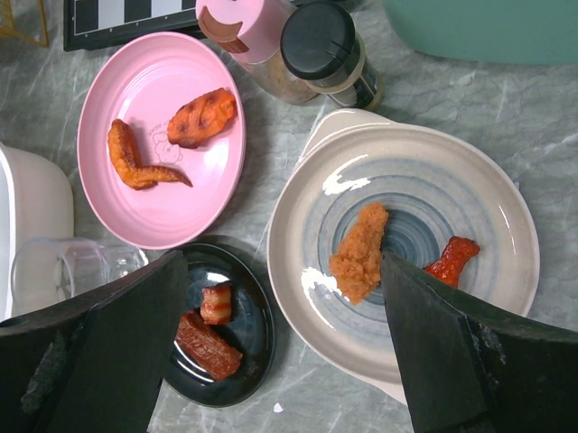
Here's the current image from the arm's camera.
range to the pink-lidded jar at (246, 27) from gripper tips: 133 millimetres
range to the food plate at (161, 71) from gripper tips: 280 millimetres
